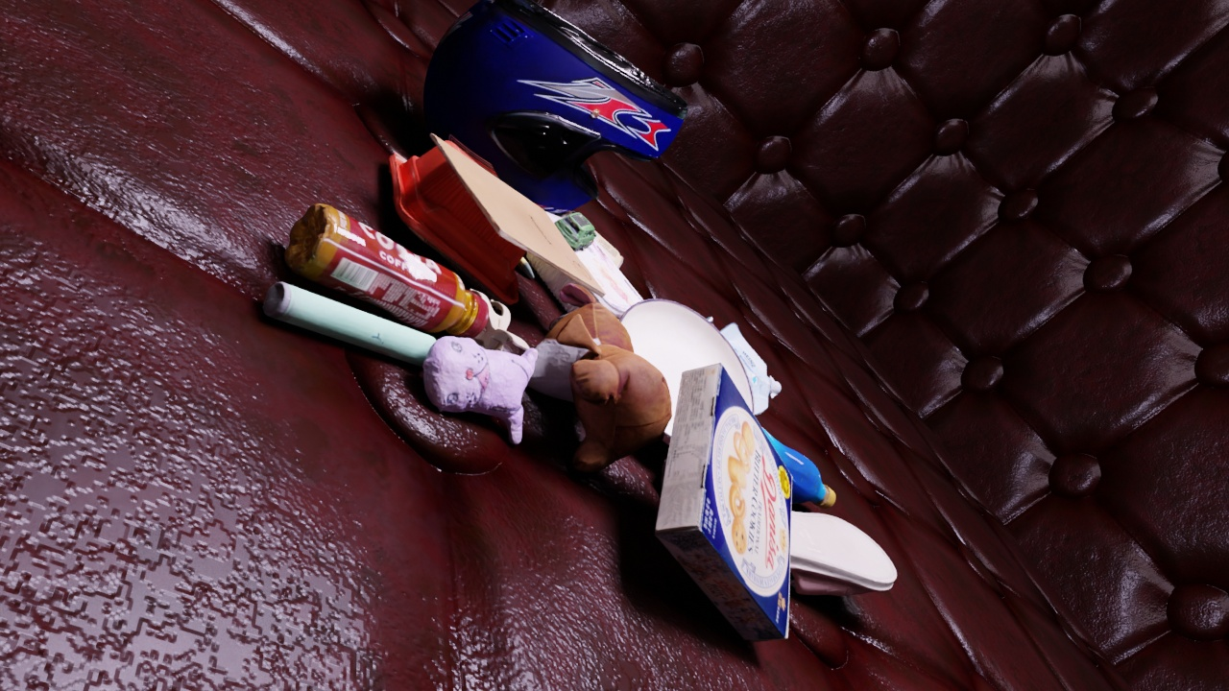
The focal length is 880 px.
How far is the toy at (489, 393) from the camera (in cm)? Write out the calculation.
Edge pixels: (423, 366), (527, 385)
True size ≈ 8.5 cm
Size in the image = √((527 - 423)² + (385 - 366)²) = 106 px
Distance from the camera = focal length × true size / size in the image = 880 × 8.5 / 106 = 70.6 cm
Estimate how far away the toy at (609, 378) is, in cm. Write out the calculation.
Edge pixels: (568, 284), (607, 466)
True size ≈ 17.6 cm
Size in the image = √((607 - 568)² + (466 - 284)²) = 186 px
Distance from the camera = focal length × true size / size in the image = 880 × 17.6 / 186 = 83.3 cm
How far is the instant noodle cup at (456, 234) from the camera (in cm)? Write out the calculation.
Edge pixels: (395, 153), (516, 302)
True size ≈ 20.6 cm
Size in the image = √((516 - 395)² + (302 - 153)²) = 192 px
Distance from the camera = focal length × true size / size in the image = 880 × 20.6 / 192 = 94.4 cm
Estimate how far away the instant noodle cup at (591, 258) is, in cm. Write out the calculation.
Edge pixels: (595, 233), (631, 306)
True size ≈ 10.4 cm
Size in the image = √((631 - 595)² + (306 - 233)²) = 81 px
Distance from the camera = focal length × true size / size in the image = 880 × 10.4 / 81 = 113.0 cm
